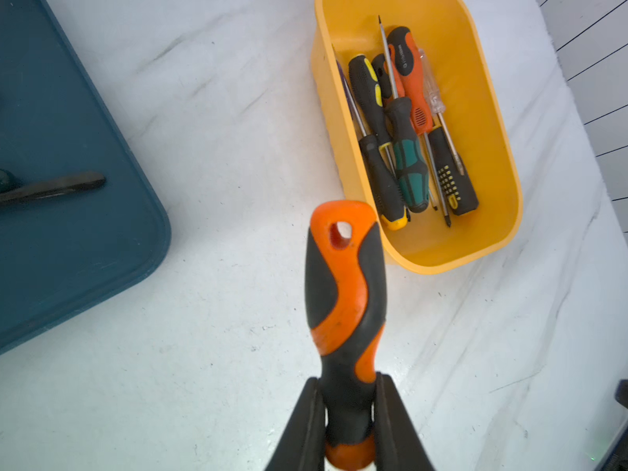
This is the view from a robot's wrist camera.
Q: For the log: distance between the spot at x=345, y=101 and the spot at x=394, y=28, in cm? Reply in plain English.
A: Best guess: 12.3 cm.
Q: depth check: the spot at x=477, y=289 vs the spot at x=272, y=448, which is farther
Reply in plain English.
A: My answer is the spot at x=477, y=289.
Q: How far into the scene is the spot at x=609, y=183, counting from the camera, in cm? Reply in plain English.
A: Close to 42.1 cm.
Q: Compare the depth of the spot at x=296, y=411 and the spot at x=48, y=223; which is closer to the camera? Reply in plain English.
A: The spot at x=296, y=411 is the nearer one.
